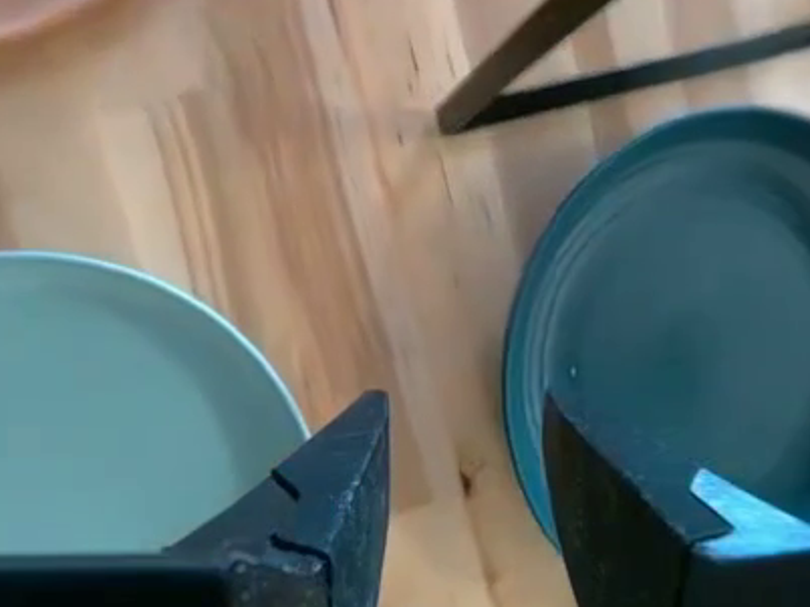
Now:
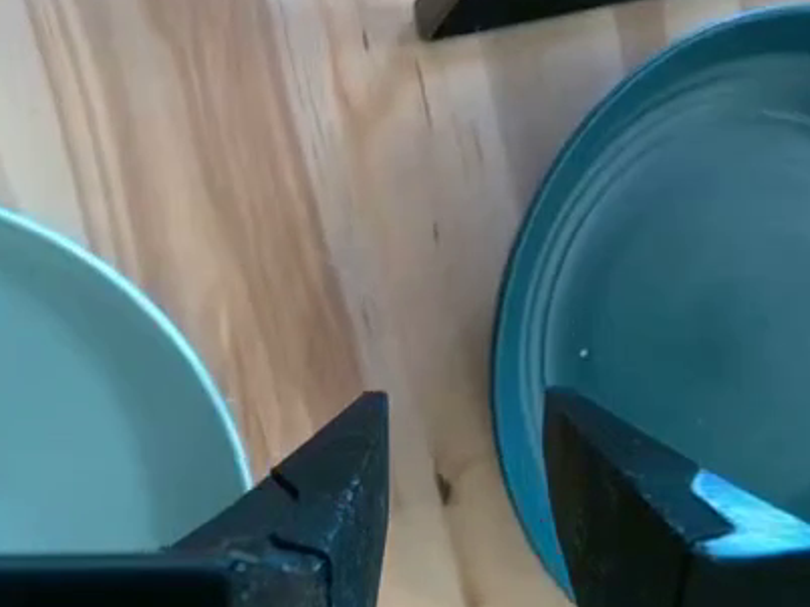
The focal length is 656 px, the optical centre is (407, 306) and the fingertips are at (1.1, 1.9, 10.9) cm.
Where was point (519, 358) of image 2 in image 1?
[523, 377]
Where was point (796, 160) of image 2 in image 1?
[736, 219]
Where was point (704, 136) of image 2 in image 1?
[662, 203]
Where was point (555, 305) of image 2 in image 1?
[550, 334]
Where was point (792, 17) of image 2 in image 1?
[721, 115]
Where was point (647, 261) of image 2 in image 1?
[622, 299]
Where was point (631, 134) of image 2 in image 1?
[606, 201]
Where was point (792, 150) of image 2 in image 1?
[733, 211]
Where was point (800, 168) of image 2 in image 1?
[740, 225]
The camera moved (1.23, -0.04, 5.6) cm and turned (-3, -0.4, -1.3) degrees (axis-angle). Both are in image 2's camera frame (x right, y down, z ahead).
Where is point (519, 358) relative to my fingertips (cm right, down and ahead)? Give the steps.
In image 1: (523, 377)
Lens distortion: small
Without the rotation = (523, 377) rotated by (3, 0.4, 1.3) degrees = (526, 345)
Parallax in y = 345 - 358 = -13 px
Pixels from centre = 345 - 306 = 39 px
Depth = (focal length × move down - pixels from centre × move ahead) / parallax = (656 × (-0.04) - 39 × 5.6) / (-13) = (-26.24 - 218.4) / (-13) = -244.64 / (-13) = 18.8 cm
Right of the camera = (x - centre x) × depth / focal length = (519 - 407) × 18.8 / 656 = 3.2 cm
Down from the camera = (y - centre y) × depth / focal length = (358 - 306) × 18.8 / 656 = 1.5 cm
From the fingertips = (right, down, depth) - fingertips = (3.2, 1.5, 18.8) - (1.1, 1.9, 10.9) = (2.1, -0.4, 7.9) cm
Between the fingers? no
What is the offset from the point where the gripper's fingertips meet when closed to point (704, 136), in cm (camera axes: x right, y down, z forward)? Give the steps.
In image 1: (662, 203)
Lens distortion: small
Without the rotation = (662, 203) rotated by (3, 0.4, 1.3) degrees = (672, 173)
Parallax in y = 173 - 136 = 37 px
Pixels from centre = 173 - 306 = -133 px
Depth = (focal length × move down - pixels from centre × move ahead) / parallax = (656 × (-0.04) - (-133) × 5.6) / 37 = (-26.24 - (-744.8)) / 37 = 718.56 / 37 = 19.4 cm
Right of the camera = (x - centre x) × depth / focal length = (704 - 407) × 19.4 / 656 = 8.8 cm
Down from the camera = (y - centre y) × depth / focal length = (136 - 306) × 19.4 / 656 = -5.0 cm
From the fingertips = (right, down, depth) - fingertips = (8.8, -5.0, 19.4) - (1.1, 1.9, 10.9) = (7.7, -6.9, 8.5) cm
Between the fingers? no
